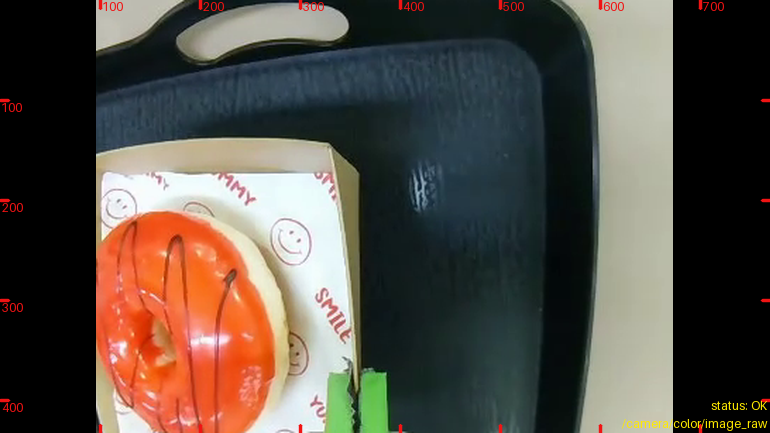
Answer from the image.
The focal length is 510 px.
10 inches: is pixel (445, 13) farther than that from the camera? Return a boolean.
false
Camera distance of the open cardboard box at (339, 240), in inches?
~6.2 inches
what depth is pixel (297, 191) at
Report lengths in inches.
~6.1 inches
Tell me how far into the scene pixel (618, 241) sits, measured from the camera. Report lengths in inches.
~8.9 inches
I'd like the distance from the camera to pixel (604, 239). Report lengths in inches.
~8.9 inches
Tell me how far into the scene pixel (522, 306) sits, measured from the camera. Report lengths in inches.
~9.3 inches
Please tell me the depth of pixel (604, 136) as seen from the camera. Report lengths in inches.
~8.6 inches
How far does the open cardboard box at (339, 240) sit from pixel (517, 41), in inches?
~4.9 inches
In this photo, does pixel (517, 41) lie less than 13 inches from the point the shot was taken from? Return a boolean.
true
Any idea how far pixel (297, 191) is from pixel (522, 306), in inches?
~5.2 inches
